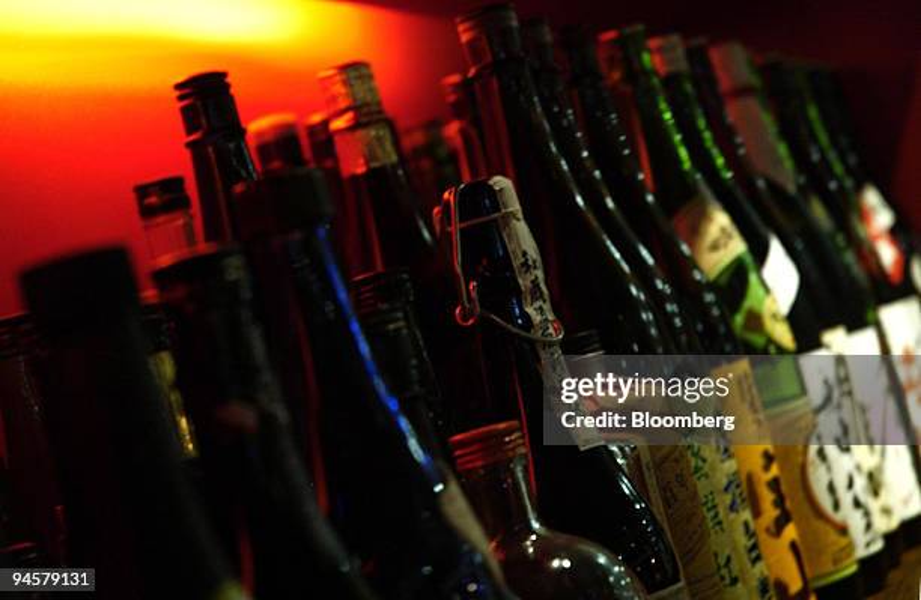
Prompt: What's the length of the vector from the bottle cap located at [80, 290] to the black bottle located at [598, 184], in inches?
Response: 23.7

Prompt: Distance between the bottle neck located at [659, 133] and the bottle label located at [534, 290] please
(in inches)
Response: 18.7

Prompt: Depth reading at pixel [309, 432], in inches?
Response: 35.9

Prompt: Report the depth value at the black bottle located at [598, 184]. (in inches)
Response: 54.4

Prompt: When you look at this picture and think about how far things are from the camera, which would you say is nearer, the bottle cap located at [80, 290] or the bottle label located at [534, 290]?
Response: bottle cap

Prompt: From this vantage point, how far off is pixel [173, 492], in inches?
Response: 32.8

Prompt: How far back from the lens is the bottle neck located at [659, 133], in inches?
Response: 60.5

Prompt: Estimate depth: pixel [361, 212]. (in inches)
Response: 51.3

